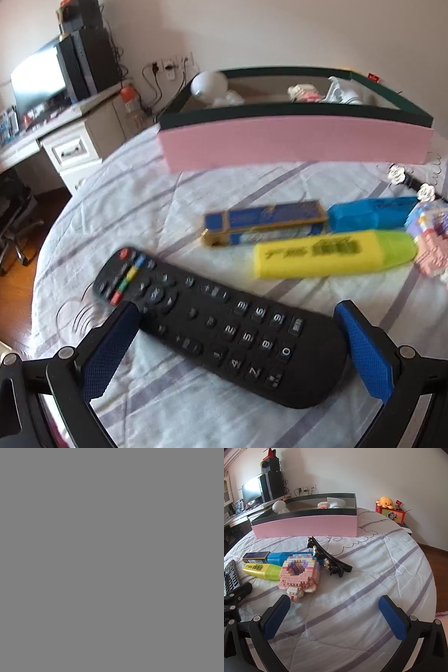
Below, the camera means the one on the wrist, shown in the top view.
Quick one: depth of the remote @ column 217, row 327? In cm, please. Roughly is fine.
~10 centimeters
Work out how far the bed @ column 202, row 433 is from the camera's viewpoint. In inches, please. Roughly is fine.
~3 inches
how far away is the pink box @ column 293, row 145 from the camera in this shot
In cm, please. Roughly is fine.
~20 centimeters
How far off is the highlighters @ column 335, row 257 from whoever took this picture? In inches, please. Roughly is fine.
~5 inches
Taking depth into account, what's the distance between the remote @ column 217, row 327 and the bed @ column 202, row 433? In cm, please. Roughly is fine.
~5 centimeters
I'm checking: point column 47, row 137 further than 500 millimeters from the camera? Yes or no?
yes
